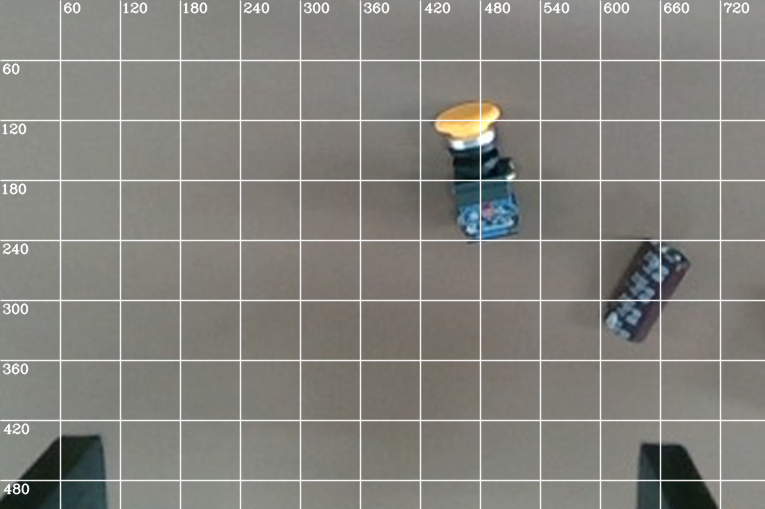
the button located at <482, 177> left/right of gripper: Right.
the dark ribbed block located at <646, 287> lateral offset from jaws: 0.144 metres right.
